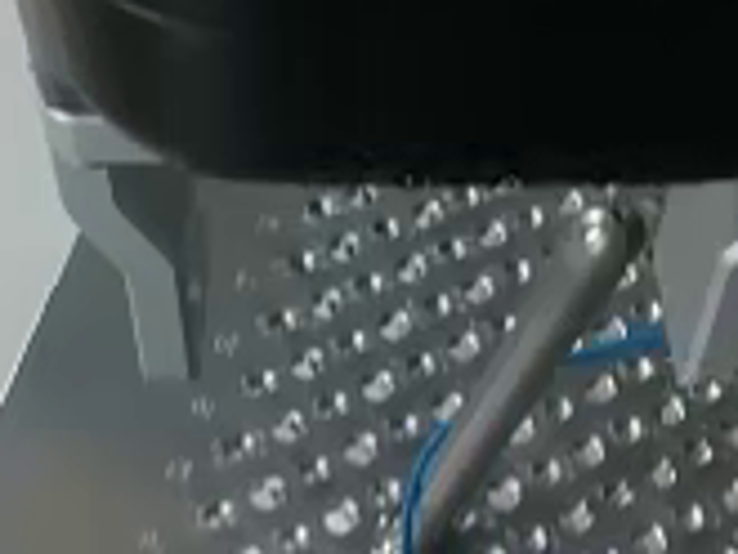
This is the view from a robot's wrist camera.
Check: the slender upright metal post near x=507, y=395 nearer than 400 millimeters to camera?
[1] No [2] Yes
[2] Yes
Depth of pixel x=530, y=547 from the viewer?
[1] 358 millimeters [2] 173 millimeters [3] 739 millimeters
[1] 358 millimeters
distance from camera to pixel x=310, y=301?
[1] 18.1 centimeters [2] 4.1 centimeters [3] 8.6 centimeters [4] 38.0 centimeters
[4] 38.0 centimeters
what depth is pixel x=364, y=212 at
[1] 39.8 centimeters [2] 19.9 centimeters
[1] 39.8 centimeters
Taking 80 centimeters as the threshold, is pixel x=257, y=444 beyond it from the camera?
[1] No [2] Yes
[1] No
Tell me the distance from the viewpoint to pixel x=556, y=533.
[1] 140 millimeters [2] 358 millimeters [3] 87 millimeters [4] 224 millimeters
[2] 358 millimeters
